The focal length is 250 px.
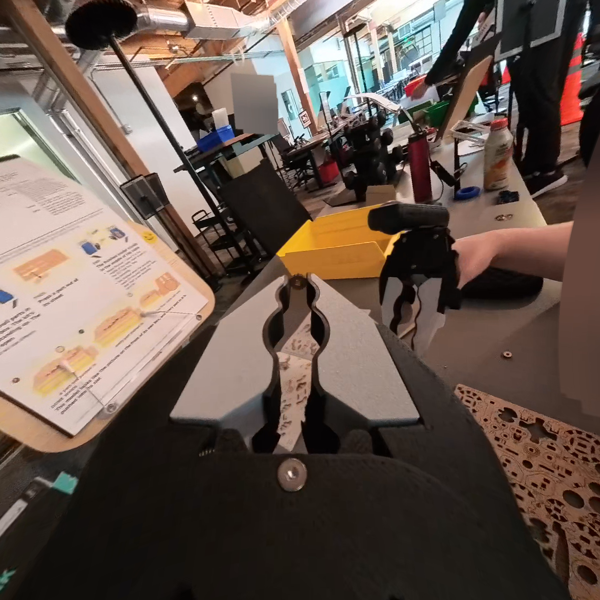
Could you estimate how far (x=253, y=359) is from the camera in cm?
8.1

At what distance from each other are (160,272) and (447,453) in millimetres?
522

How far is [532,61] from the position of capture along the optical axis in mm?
1422

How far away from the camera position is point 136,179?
221.7 cm

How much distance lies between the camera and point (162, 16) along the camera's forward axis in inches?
125.52

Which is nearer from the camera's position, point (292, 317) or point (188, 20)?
point (292, 317)

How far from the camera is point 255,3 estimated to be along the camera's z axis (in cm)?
469.3

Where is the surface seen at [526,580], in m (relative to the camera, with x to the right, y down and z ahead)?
(0.036, 0.045, 0.040)

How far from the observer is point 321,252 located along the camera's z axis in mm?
616

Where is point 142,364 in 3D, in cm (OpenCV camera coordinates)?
(-25.7, 10.5, 40.9)

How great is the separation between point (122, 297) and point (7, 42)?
3.34 meters

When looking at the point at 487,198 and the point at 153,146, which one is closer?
the point at 487,198

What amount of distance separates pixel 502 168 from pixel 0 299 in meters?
1.14

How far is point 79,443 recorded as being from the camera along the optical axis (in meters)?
0.34

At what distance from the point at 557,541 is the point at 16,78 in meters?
5.01

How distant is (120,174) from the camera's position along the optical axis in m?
3.96

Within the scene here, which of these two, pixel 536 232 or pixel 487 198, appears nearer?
pixel 536 232
